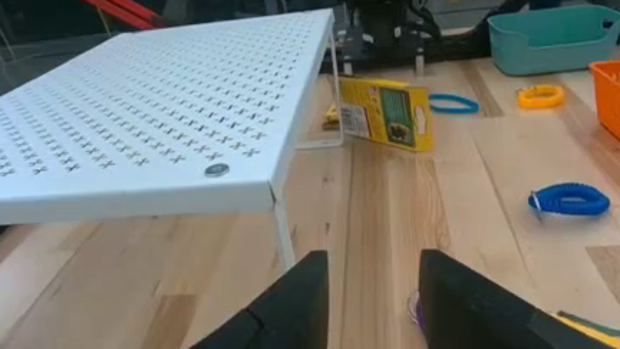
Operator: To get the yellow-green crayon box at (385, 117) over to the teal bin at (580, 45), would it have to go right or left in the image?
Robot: right
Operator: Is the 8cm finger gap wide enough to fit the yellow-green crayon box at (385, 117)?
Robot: yes
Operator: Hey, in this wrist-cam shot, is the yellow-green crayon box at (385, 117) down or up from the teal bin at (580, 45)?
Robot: down
